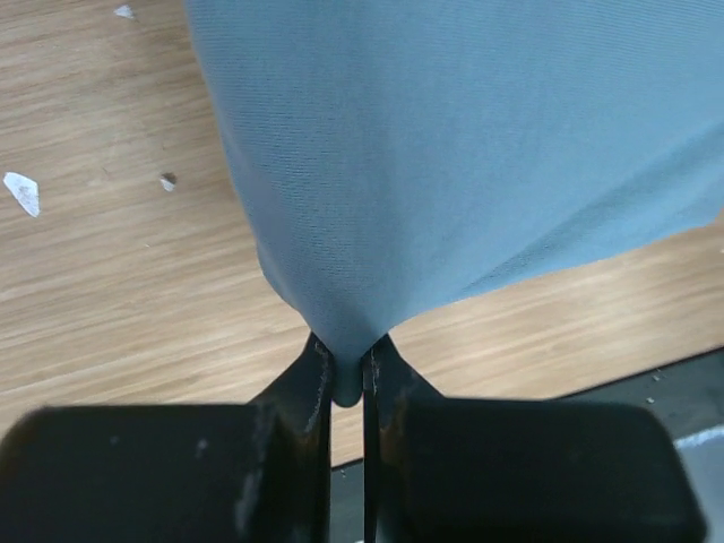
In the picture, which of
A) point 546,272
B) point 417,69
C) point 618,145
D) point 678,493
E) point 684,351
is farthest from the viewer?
point 684,351

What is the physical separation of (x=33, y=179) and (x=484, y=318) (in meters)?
0.207

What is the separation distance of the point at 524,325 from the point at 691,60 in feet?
0.468

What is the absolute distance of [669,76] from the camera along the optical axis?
16.4 centimetres

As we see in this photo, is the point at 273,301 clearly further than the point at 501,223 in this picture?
Yes

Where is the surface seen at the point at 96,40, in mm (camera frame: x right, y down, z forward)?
(-79, -70, 131)

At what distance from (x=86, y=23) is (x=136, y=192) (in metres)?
0.054

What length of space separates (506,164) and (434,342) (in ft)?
0.358

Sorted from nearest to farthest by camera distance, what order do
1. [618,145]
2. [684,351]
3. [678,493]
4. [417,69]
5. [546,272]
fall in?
1. [678,493]
2. [417,69]
3. [618,145]
4. [546,272]
5. [684,351]

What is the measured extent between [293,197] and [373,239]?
34mm

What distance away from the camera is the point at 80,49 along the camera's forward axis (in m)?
0.131

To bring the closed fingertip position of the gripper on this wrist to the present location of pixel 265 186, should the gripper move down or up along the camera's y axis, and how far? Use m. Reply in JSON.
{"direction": "up", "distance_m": 0.046}

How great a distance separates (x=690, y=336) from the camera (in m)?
0.296

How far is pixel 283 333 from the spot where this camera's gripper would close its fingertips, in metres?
0.075

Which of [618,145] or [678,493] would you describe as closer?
[678,493]

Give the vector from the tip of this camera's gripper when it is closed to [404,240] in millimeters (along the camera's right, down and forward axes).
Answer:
(19, -31, 21)

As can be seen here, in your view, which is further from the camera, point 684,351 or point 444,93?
point 684,351

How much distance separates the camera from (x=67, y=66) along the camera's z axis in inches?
5.24

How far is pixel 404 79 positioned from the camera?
14.4 centimetres

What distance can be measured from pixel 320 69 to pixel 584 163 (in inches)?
4.32

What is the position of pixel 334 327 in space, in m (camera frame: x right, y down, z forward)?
(-0.008, 0.015, 0.129)

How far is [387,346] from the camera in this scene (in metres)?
0.116

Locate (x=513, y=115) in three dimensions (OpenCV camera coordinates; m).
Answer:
(0.053, -0.056, 0.158)

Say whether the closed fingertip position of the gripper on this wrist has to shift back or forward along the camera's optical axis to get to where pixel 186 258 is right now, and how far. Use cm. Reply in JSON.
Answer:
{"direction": "forward", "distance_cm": 3.0}

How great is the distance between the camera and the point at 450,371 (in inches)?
10.24

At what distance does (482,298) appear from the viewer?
0.230m

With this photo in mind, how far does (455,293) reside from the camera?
7.82 inches
